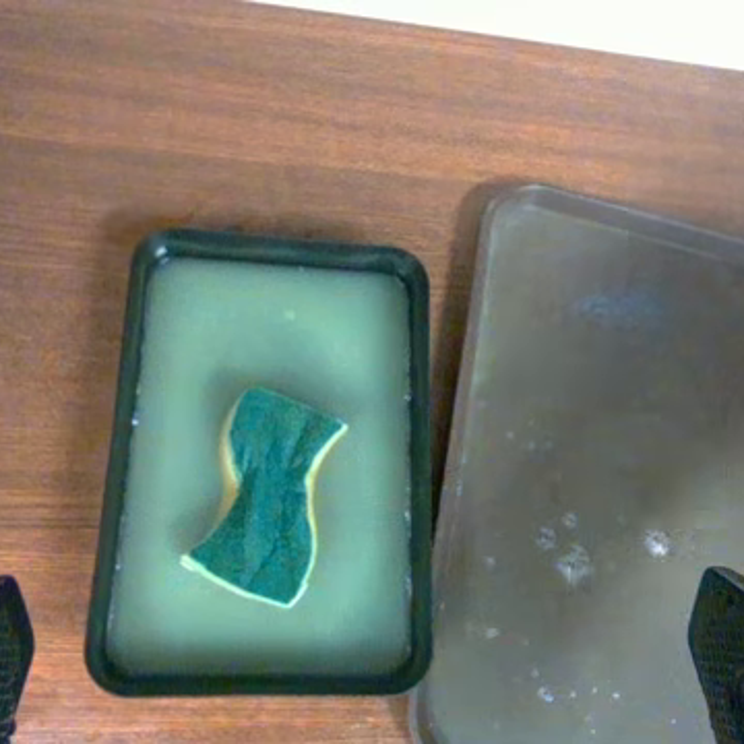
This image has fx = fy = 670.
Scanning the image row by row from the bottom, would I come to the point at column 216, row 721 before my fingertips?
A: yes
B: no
A
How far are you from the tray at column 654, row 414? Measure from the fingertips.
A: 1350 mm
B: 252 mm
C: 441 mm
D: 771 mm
C
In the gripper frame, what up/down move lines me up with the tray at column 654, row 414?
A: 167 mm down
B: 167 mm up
A
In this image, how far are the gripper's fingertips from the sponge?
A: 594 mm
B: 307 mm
B
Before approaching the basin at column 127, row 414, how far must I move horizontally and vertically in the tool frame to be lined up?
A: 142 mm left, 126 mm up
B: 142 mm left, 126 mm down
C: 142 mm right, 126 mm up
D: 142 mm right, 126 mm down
B
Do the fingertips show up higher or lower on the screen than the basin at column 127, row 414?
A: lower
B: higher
A
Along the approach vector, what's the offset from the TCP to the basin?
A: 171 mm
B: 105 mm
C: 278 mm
C
